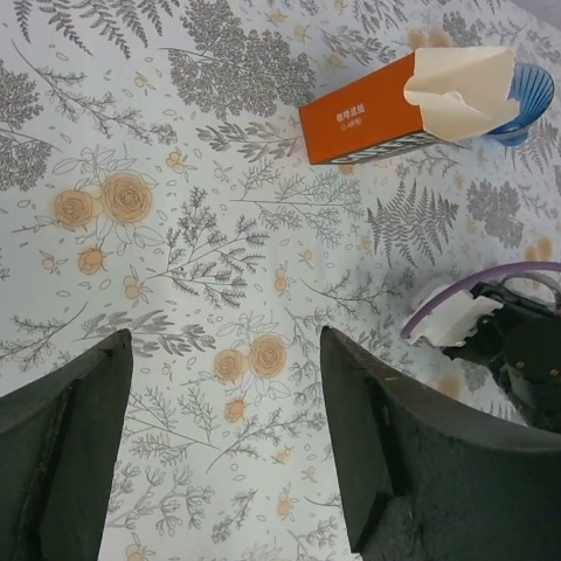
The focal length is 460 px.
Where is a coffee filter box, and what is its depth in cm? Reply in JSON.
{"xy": [436, 96], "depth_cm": 33.5}
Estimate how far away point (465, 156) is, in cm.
56.5
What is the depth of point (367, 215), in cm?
47.7
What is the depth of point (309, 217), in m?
0.438
